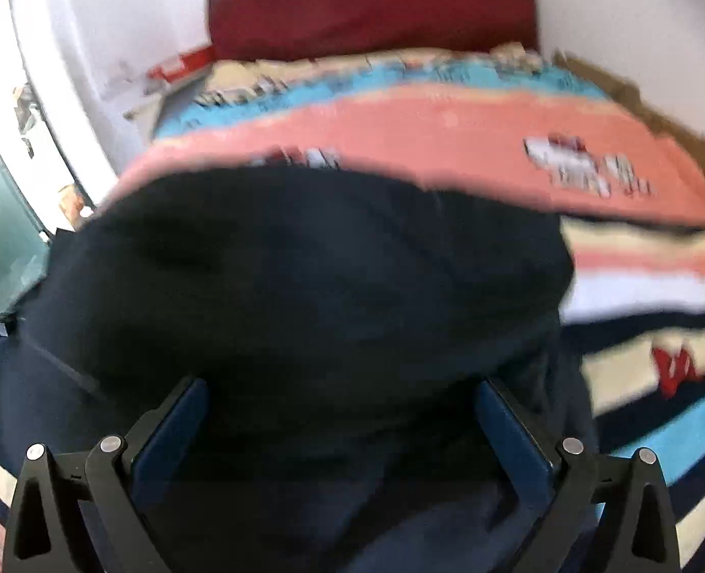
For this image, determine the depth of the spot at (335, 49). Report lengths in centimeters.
I'd say 102.0 centimeters.
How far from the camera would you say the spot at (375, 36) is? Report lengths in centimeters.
It's 97.1 centimeters away.
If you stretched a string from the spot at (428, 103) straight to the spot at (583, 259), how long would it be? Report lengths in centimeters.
I get 53.2 centimeters.
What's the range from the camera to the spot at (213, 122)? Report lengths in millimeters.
Around 819 millimeters.
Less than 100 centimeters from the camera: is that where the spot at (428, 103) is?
yes
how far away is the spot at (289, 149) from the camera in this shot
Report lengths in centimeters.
Around 53.5 centimeters.
